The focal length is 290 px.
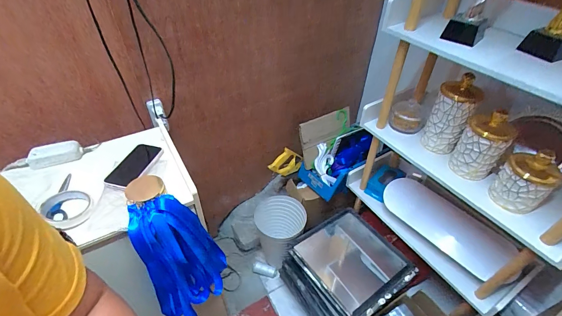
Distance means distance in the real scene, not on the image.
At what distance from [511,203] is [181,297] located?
83.3 centimetres

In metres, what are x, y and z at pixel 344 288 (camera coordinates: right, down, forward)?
(0.344, 0.706, 1.566)

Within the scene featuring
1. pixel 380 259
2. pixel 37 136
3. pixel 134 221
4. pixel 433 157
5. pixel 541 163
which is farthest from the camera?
pixel 380 259

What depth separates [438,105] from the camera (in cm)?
83.8

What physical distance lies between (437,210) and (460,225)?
0.103 meters

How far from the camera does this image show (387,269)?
49.64 inches

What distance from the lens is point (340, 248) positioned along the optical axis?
1543mm

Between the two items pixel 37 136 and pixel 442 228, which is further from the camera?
pixel 442 228

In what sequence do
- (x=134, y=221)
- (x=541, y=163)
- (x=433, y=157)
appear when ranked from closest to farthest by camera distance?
(x=134, y=221)
(x=541, y=163)
(x=433, y=157)

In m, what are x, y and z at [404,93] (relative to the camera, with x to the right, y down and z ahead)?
(0.480, -0.250, 1.125)

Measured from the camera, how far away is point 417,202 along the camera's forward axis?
114.8 cm

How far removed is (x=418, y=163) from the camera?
927 millimetres

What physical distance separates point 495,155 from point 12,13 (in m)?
1.165

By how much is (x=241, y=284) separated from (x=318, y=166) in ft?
2.151

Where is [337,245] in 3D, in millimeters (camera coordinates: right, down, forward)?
(301, 468, 1547)

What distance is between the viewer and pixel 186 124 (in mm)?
1086

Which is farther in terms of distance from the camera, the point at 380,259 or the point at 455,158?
the point at 380,259

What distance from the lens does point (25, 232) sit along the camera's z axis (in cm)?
23.2

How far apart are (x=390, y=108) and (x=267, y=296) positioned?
0.969m

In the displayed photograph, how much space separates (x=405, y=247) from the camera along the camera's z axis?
1189mm

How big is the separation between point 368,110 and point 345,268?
931mm

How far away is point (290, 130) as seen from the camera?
1274mm

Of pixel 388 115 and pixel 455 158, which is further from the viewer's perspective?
pixel 388 115
